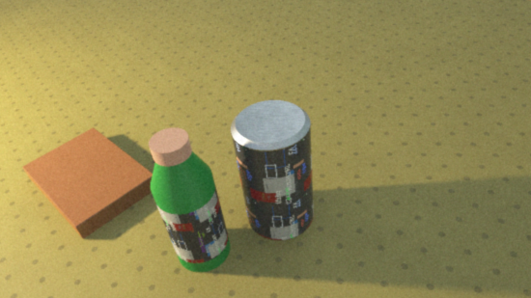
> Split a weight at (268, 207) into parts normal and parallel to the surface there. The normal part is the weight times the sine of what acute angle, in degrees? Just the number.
0
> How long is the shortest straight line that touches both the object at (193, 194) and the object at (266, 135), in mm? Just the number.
24
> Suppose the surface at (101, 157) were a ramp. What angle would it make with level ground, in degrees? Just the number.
0
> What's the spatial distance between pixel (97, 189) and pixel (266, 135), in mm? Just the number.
227
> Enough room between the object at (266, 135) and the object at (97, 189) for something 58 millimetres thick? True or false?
True.
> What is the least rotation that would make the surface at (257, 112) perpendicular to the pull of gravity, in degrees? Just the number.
0
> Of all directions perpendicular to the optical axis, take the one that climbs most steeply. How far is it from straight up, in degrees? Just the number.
40
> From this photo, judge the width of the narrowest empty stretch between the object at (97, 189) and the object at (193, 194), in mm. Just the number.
81
